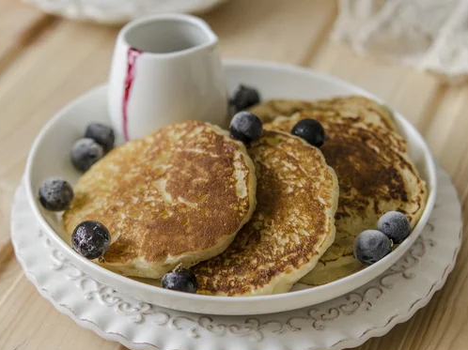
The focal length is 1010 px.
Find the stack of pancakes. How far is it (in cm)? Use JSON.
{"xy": [253, 198], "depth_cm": 46.0}
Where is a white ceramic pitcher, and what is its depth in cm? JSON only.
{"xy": [165, 75], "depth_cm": 52.1}
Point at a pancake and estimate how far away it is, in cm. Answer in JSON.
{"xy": [168, 198], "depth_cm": 47.0}
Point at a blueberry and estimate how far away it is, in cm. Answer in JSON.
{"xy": [90, 239], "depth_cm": 44.9}
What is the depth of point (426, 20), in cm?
66.3
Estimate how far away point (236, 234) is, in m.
0.46
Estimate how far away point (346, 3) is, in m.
0.68
